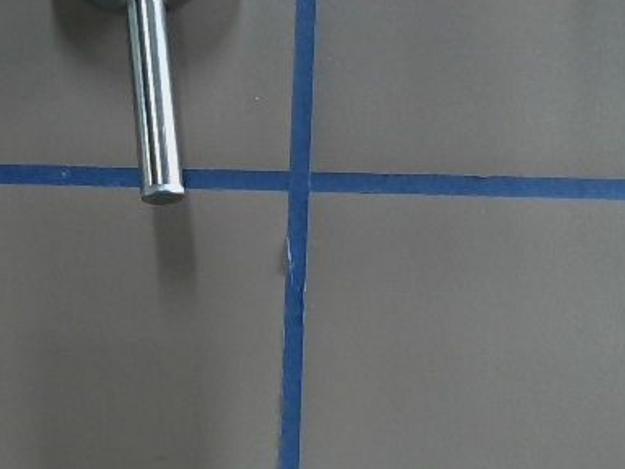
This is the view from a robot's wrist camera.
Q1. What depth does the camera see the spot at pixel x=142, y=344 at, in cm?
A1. 36.7 centimetres

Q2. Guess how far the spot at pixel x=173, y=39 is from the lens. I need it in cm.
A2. 38.3 centimetres

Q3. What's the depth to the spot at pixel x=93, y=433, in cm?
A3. 36.1 centimetres

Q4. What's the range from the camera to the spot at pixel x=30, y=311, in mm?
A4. 367 millimetres

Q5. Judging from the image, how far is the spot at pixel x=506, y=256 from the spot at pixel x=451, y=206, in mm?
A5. 36 millimetres

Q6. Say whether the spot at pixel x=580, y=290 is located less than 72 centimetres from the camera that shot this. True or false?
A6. true

